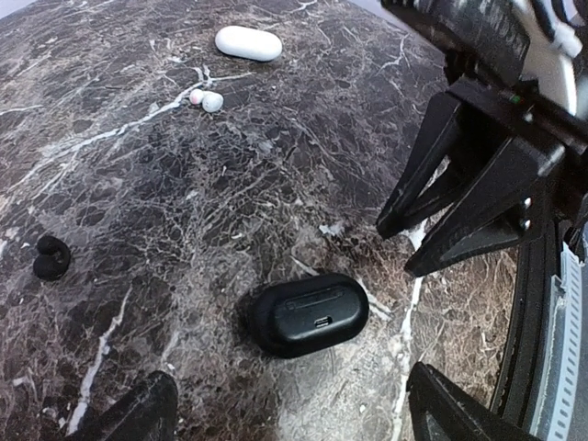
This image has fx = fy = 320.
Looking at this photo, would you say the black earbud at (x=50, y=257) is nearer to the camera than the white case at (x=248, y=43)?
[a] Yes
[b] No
a
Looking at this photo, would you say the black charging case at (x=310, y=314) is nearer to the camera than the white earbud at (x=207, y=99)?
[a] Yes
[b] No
a
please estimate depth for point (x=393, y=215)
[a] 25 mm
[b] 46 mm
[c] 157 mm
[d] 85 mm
c
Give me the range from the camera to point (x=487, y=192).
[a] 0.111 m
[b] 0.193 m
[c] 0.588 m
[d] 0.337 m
a
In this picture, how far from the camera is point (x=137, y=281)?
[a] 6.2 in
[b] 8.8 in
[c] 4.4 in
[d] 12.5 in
a
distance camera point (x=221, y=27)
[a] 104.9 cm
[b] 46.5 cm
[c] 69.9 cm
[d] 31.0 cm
d
